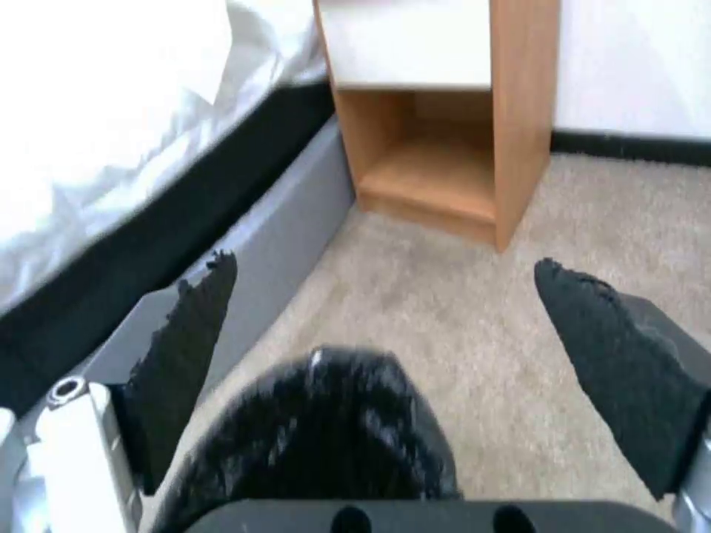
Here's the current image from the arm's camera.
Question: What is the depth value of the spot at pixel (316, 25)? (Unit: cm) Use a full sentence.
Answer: In this image, the depth of the spot at pixel (316, 25) is roughly 77.1 cm.

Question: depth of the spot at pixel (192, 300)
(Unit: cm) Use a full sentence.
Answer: In camera coordinates, the spot at pixel (192, 300) has a depth of 10.0 cm.

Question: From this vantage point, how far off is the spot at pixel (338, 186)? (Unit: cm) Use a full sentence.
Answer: The spot at pixel (338, 186) sits 93.3 cm from the camera.

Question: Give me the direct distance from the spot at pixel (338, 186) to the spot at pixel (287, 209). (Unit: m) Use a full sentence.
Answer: The distance from the spot at pixel (338, 186) to the spot at pixel (287, 209) is 0.179 m.

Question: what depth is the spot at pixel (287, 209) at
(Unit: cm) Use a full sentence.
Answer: From where the picture was taken, the spot at pixel (287, 209) is about 80.3 cm away.

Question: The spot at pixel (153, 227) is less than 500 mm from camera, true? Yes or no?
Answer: no

